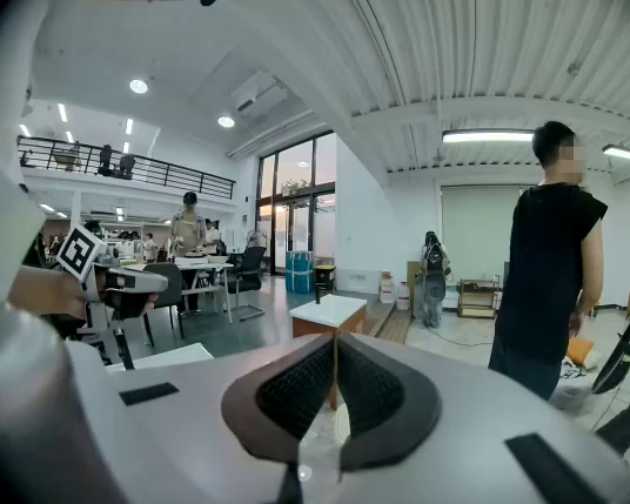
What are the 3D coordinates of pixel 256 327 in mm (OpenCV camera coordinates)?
(-717, 903, 2054)

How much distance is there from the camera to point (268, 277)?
207.00 inches

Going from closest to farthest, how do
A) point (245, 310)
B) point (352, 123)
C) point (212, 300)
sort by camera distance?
point (352, 123)
point (245, 310)
point (212, 300)

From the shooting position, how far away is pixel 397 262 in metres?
3.298

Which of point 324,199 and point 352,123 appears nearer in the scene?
point 352,123

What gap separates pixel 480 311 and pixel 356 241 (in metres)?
2.795

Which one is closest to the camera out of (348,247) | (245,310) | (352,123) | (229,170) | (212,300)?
(352,123)

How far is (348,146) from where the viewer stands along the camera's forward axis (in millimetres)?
2168

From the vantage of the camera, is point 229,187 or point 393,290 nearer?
point 393,290

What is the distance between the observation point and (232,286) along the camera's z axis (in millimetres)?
2235

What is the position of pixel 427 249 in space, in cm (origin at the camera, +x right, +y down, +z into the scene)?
(168.9, -3.4, 237.7)

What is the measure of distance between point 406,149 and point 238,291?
327.7 cm

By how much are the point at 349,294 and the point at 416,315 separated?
1.375 metres

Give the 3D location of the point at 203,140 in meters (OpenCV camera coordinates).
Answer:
(-4.143, -3.992, 5.448)

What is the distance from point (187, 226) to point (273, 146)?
15.180ft

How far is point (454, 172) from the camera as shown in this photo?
2.601 metres

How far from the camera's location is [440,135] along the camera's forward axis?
1873 mm

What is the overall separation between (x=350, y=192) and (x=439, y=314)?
10.022 ft

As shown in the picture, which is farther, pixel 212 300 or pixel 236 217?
pixel 236 217

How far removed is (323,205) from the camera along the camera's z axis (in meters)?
4.667

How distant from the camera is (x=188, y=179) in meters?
5.415

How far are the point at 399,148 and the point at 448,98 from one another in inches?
48.68

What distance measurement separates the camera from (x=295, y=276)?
365.9 cm
